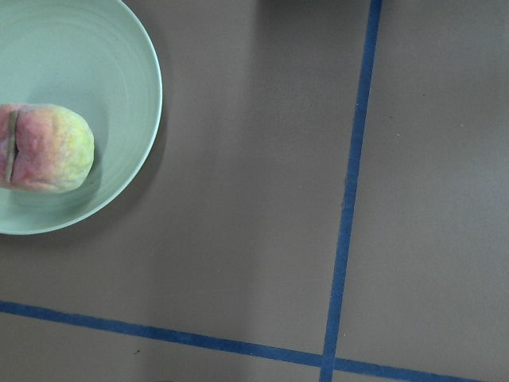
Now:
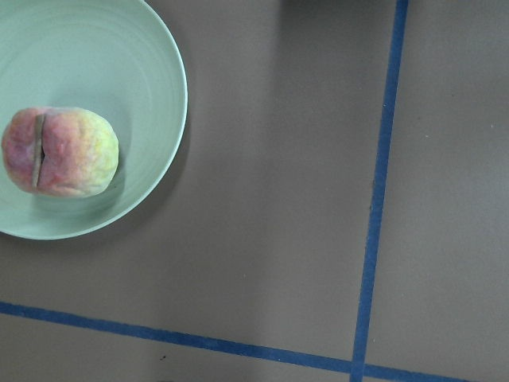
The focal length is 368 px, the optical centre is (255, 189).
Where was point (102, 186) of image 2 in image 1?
[76, 182]
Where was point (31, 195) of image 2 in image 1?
[8, 191]
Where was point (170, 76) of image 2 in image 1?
[146, 74]
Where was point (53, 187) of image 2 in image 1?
[26, 182]
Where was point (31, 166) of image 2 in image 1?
[5, 161]
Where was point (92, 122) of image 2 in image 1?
[66, 119]
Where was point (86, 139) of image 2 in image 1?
[59, 135]
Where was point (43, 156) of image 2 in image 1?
[16, 151]
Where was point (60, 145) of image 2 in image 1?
[33, 140]
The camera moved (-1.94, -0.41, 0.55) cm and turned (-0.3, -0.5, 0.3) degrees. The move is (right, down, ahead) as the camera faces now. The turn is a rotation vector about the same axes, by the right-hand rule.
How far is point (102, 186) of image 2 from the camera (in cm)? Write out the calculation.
Same point in image 1: (76, 182)
Lens distortion: small
Without the rotation = (76, 182) rotated by (0.3, 0.5, -0.3) degrees = (80, 181)
Shift in x = 80 - 102 = -22 px
Pixels from centre = 80 - 255 = -175 px
Depth = (focal length · move right - pixels from centre · move ahead) / shift = (368 · (-1.94) - (-175) · 0.55) / (-22) = (-713.92 - (-96.25)) / (-22) = -617.67 / (-22) = 28.1 cm
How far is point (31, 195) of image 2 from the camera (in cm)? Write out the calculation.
Same point in image 1: (8, 191)
Lens distortion: small
Without the rotation = (8, 191) rotated by (0.3, 0.5, -0.3) degrees = (13, 190)
Shift in x = 13 - 31 = -18 px
Pixels from centre = 13 - 255 = -242 px
Depth = (focal length · move right - pixels from centre · move ahead) / shift = (368 · (-1.94) - (-242) · 0.55) / (-18) = (-713.92 - (-133.1)) / (-18) = -580.82 / (-18) = 32.3 cm
